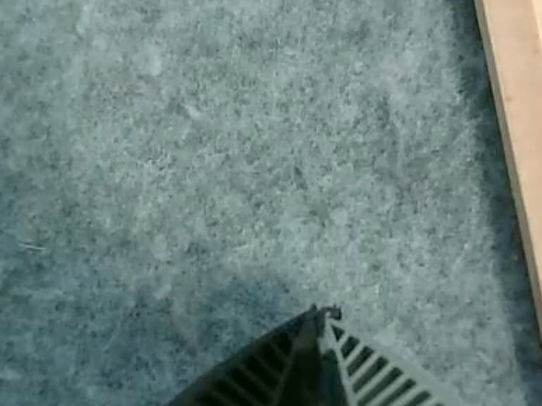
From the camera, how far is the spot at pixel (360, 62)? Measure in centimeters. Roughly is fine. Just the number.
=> 14
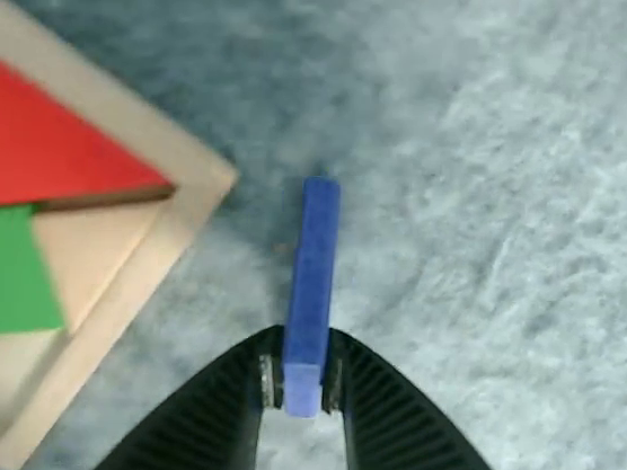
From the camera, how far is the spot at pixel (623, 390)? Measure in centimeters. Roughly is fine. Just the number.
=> 15
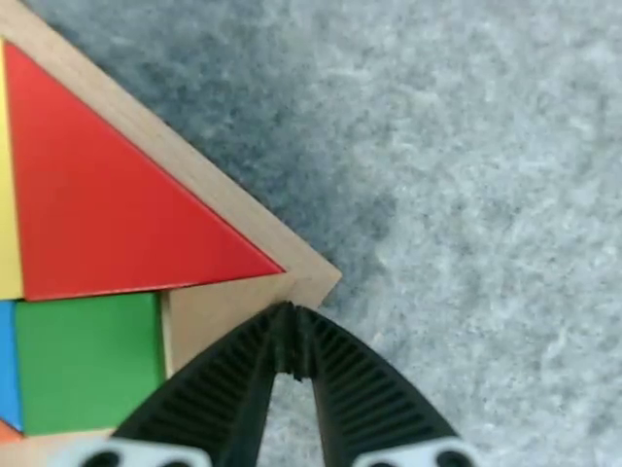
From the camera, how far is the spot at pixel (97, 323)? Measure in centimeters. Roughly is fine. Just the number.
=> 12
